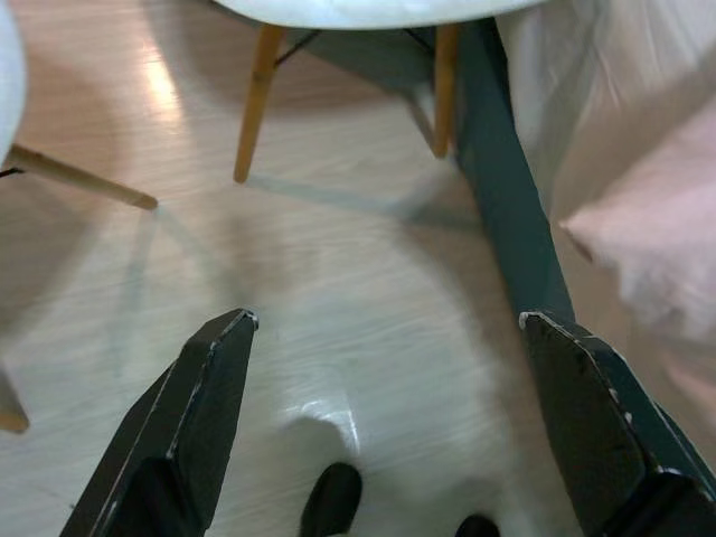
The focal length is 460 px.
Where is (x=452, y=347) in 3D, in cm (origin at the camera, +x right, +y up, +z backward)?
(14.7, -13.3, -74.2)

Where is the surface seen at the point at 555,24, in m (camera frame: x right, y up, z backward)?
(0.220, 0.274, -0.516)

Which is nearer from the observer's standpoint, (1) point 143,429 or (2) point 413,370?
(1) point 143,429

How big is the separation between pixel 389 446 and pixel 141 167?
61.0 cm

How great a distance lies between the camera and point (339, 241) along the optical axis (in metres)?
0.77

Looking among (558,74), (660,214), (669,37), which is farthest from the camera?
(558,74)

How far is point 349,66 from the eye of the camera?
0.88m

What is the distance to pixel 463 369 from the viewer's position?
2.406 ft

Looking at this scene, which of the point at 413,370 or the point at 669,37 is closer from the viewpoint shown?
the point at 669,37

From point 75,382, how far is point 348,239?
0.46 meters

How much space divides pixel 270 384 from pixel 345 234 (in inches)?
10.79

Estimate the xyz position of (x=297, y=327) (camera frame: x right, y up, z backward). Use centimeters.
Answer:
(-10.1, -9.5, -70.8)

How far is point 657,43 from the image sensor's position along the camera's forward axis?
422 mm

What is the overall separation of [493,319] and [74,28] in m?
0.91

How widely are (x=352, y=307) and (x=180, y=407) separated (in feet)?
2.17

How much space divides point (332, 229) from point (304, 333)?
0.19 metres

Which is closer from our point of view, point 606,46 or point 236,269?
point 606,46

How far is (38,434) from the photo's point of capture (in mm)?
624

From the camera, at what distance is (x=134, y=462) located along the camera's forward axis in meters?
0.06

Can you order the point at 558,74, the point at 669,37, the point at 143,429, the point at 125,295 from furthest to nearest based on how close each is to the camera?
the point at 125,295
the point at 558,74
the point at 669,37
the point at 143,429

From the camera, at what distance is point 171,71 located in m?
0.84

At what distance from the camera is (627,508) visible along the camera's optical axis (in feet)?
0.23

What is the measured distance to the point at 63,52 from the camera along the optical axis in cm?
81.1
